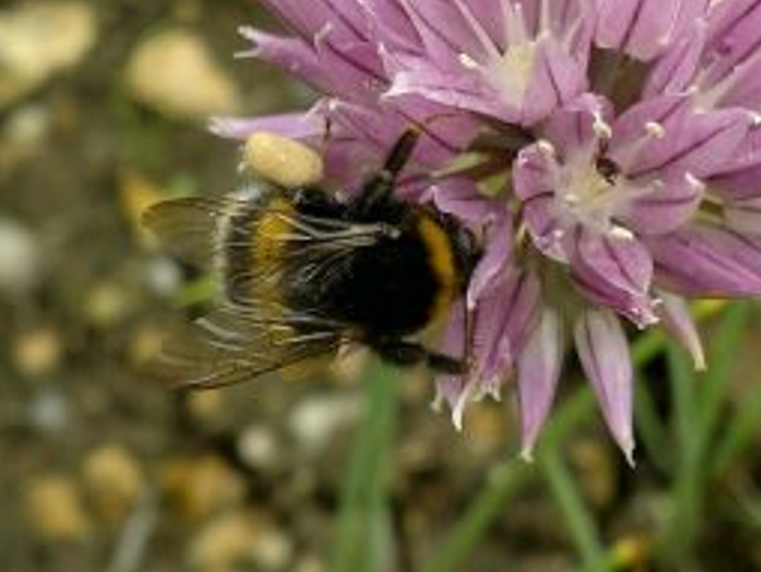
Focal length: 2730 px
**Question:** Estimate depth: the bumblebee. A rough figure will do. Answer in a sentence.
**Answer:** Looking through the camera, the bumblebee is about 13 centimetres away.

